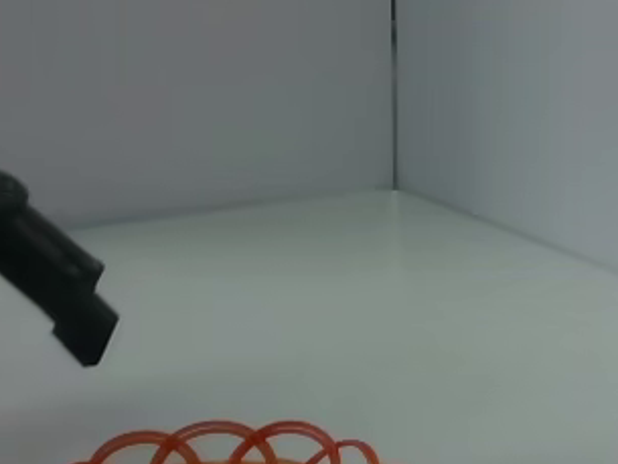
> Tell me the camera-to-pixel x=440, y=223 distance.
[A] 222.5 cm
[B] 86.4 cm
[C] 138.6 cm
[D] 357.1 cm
B
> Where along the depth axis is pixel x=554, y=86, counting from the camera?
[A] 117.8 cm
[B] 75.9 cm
B
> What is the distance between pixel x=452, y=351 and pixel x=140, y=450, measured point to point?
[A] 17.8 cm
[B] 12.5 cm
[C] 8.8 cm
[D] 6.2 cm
A
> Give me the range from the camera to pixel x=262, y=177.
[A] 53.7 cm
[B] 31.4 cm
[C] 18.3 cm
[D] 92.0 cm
D
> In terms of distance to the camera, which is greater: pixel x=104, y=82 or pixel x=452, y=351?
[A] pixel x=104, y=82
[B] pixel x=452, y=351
A
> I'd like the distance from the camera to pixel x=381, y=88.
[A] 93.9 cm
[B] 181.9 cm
A
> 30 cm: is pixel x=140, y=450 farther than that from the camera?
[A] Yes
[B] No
A
